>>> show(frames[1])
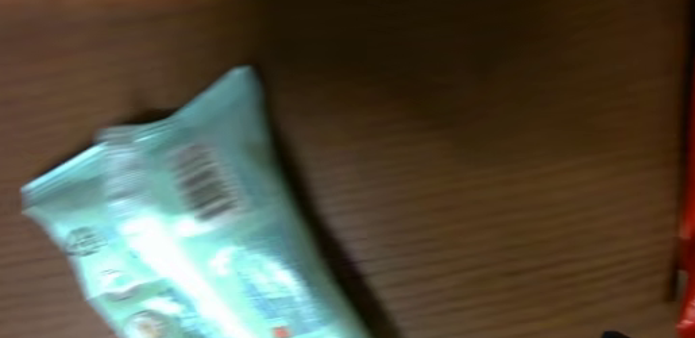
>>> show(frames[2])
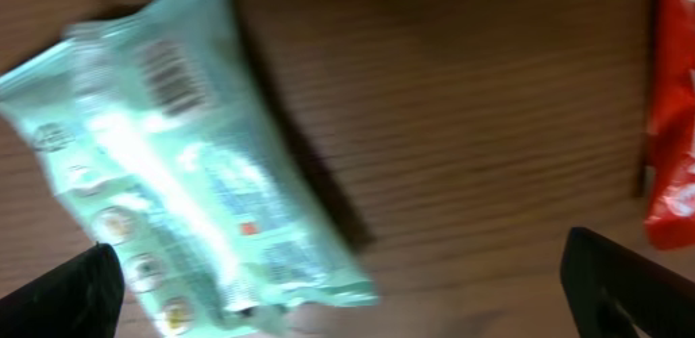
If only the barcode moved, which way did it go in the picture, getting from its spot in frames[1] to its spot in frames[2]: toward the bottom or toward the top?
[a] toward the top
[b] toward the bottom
a
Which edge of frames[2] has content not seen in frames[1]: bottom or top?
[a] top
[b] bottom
b
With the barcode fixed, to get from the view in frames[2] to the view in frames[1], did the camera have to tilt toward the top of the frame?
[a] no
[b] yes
b
